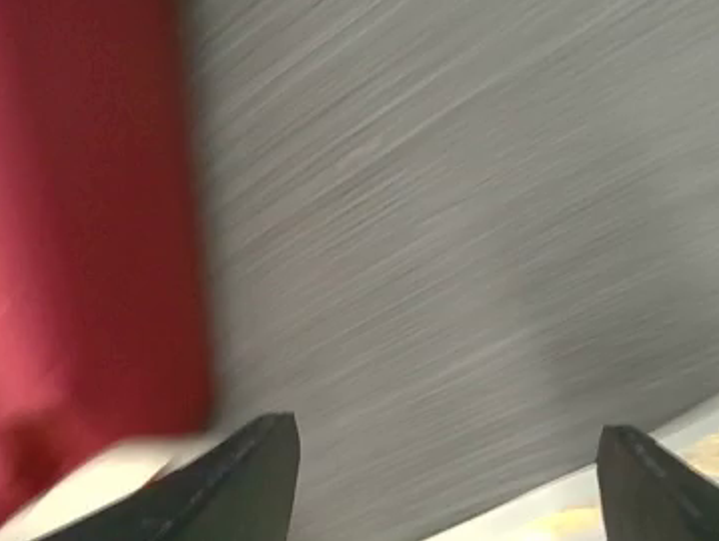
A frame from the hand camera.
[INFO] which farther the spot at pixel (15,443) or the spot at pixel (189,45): spot at pixel (189,45)
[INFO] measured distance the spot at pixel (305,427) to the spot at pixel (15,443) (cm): 10
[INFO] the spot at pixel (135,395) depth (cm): 29
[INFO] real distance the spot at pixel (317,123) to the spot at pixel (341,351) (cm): 9
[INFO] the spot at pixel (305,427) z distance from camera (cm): 31
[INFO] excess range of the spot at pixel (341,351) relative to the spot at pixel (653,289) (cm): 6
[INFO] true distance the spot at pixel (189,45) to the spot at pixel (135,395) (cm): 15
